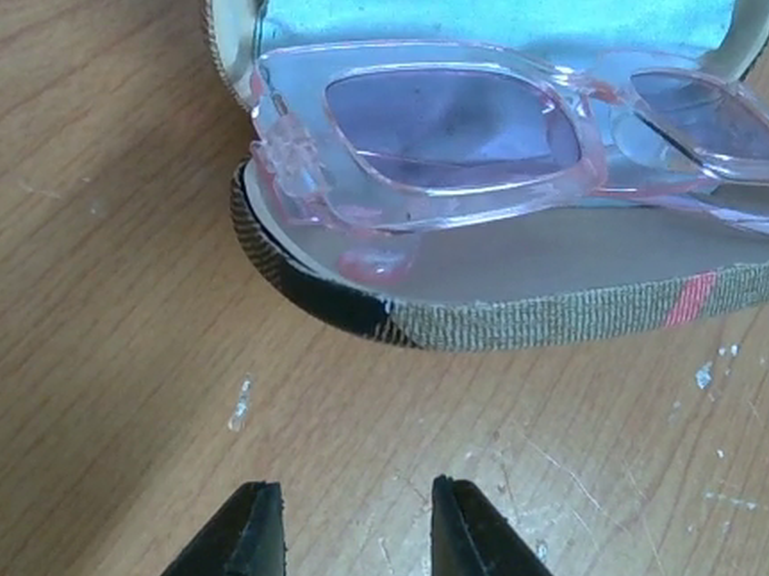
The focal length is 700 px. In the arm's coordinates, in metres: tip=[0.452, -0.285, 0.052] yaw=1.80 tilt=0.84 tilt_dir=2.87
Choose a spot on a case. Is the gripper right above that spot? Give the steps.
Case: at (550, 277)
Spot straight below the gripper: (259, 510)
Error right in the picture ≈ 0.029 m
Error up in the picture ≈ 0.036 m
Picture right, in the arm's axes = (cos(yaw), sin(yaw)) = (cos(1.80), sin(1.80)) = (-0.227, 0.974)
Picture up, in the arm's axes = (-sin(yaw), cos(yaw)) = (-0.974, -0.227)
Move = error right × picture right + error up × picture up = 0.029 × (-0.227, 0.974) + 0.036 × (-0.974, -0.227) = (-0.042, 0.020) m
Target = tip + move = (0.452, -0.285) + (-0.042, 0.020) = (0.410, -0.265) m
Length of the move = √((-0.042)² + 0.020²) = 0.047 m
Lined up (within 0.02 m)? 0.047 ≥ 0.02, so no
